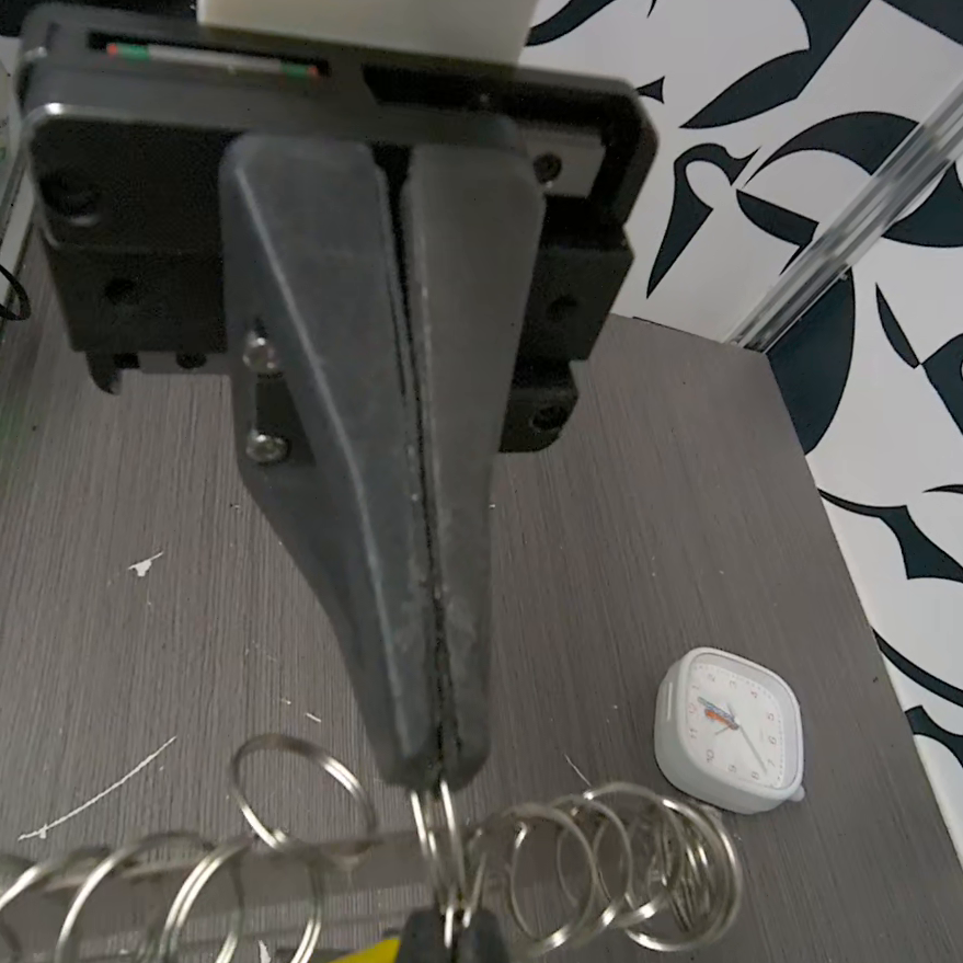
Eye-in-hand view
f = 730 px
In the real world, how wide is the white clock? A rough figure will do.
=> 10 cm, roughly.
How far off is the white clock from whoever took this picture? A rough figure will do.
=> The depth is 51 cm.
